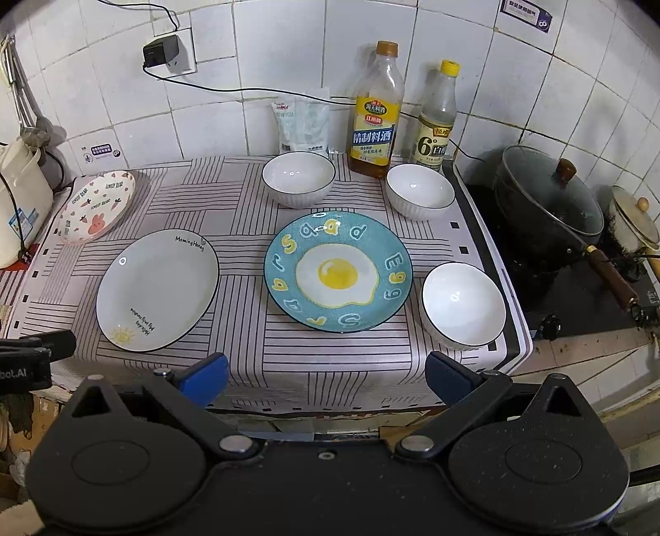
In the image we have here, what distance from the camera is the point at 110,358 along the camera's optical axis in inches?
14.01

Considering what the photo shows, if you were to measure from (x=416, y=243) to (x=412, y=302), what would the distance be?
4.51 inches

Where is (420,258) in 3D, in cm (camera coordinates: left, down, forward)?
(-14.7, -4.4, 46.5)

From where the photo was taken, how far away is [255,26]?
36.6 centimetres

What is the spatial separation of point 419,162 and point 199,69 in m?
0.452

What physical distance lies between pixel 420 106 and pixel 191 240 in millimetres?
486

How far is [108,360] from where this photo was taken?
355 mm

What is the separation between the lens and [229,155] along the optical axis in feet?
1.961

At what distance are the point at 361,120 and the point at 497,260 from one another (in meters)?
0.333

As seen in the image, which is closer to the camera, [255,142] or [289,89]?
[289,89]

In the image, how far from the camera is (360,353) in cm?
37.4

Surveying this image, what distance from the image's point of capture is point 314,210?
0.509 m

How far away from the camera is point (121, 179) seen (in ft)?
1.721

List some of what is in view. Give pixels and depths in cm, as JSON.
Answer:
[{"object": "lidded black pot", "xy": [549, 206], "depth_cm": 43.3}, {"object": "packet", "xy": [303, 124], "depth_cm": 50.3}, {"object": "bunny-print dish", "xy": [97, 205], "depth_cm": 50.8}, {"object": "blue fried-egg plate", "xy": [338, 272], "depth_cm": 43.2}]

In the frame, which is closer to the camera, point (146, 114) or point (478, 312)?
point (478, 312)

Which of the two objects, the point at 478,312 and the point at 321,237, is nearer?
the point at 478,312

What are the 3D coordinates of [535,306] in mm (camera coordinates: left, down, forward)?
(-406, 36, 501)

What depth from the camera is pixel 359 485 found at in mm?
47
